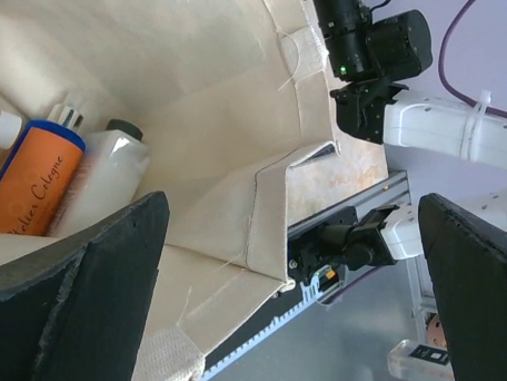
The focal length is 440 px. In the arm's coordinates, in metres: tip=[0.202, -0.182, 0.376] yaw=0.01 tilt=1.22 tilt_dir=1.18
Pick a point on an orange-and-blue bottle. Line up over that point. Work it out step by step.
Orange-and-blue bottle: at (30, 187)
Where the gripper would land: (32, 216)
Error right in the picture ≈ -0.005 m
Error up in the picture ≈ 0.024 m
Picture right, in the arm's axes = (cos(yaw), sin(yaw)) = (cos(0.01), sin(0.01)) = (1.000, 0.010)
Picture up, in the arm's axes = (-sin(yaw), cos(yaw)) = (-0.010, 1.000)
Move = error right · picture right + error up · picture up = -0.005 · (1.000, 0.010) + 0.024 · (-0.010, 1.000) = (-0.005, 0.024) m
Goal = tip + move = (0.202, -0.182) + (-0.005, 0.024) = (0.197, -0.158) m
Distance to move = √((-0.005)² + 0.024²) = 0.025 m
Lined up to begin with (within 0.02 m)? 0.025 ≥ 0.02, so no
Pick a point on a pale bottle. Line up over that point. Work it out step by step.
Pale bottle: at (108, 166)
Where the gripper would land: (32, 216)
Error right in the picture ≈ 0.055 m
Error up in the picture ≈ 0.046 m
Picture right, in the arm's axes = (cos(yaw), sin(yaw)) = (cos(0.01), sin(0.01)) = (1.000, 0.010)
Picture up, in the arm's axes = (-sin(yaw), cos(yaw)) = (-0.010, 1.000)
Move = error right · picture right + error up · picture up = 0.055 · (1.000, 0.010) + 0.046 · (-0.010, 1.000) = (0.055, 0.047) m
Goal = tip + move = (0.202, -0.182) + (0.055, 0.047) = (0.257, -0.135) m
Distance to move = √(0.055² + 0.047²) = 0.072 m
Lined up to begin with (within 0.02 m)? 0.072 ≥ 0.02, so no
